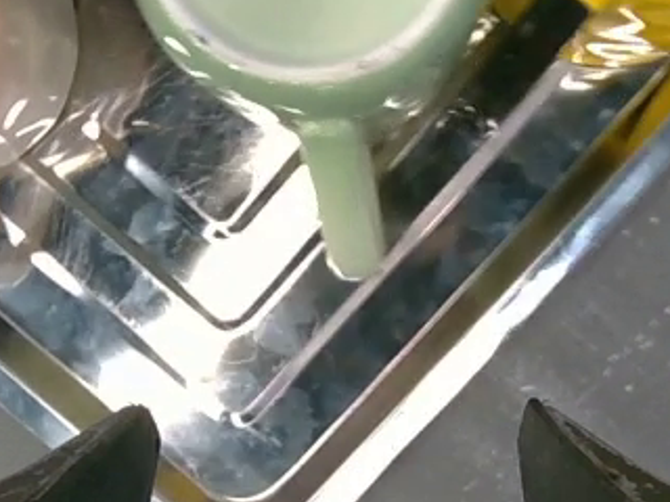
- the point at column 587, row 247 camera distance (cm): 25.2
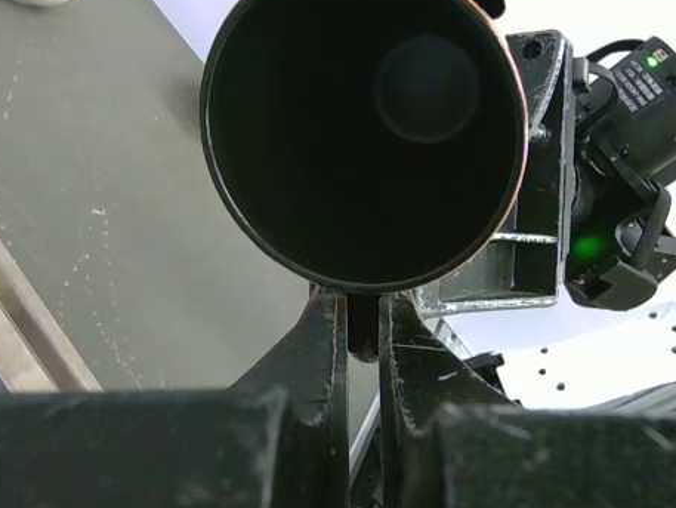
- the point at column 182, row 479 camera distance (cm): 3.3
